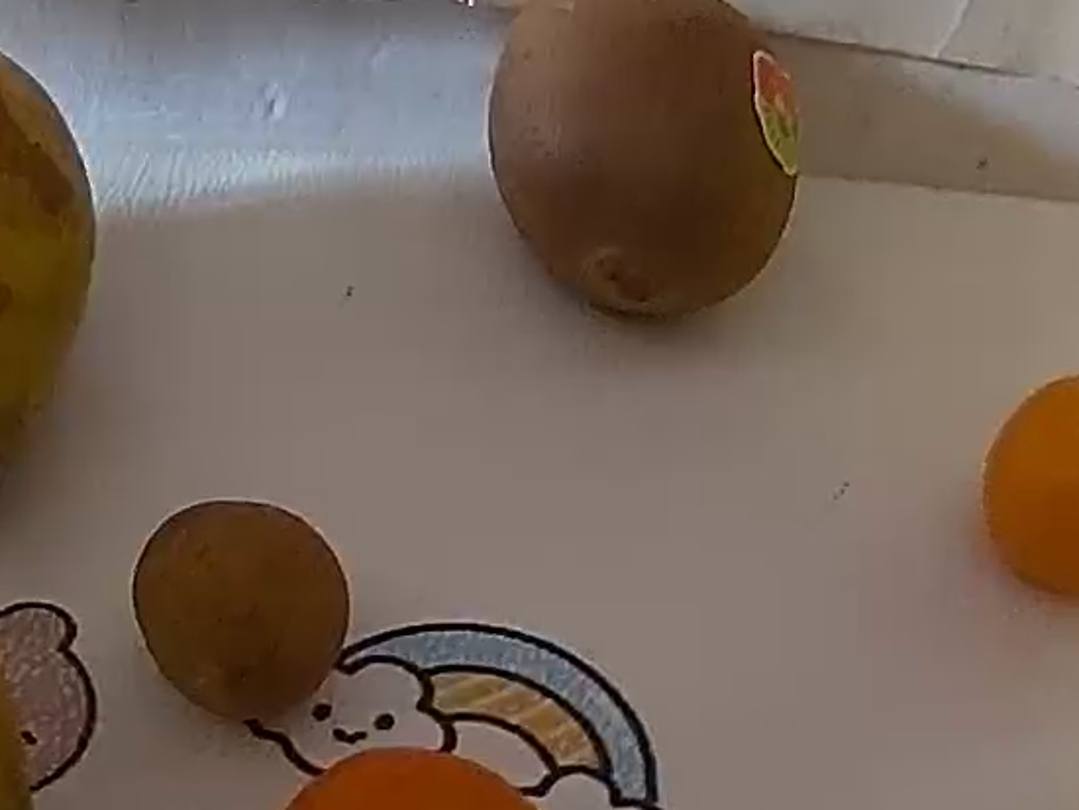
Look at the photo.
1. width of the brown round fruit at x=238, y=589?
2.8 centimetres.
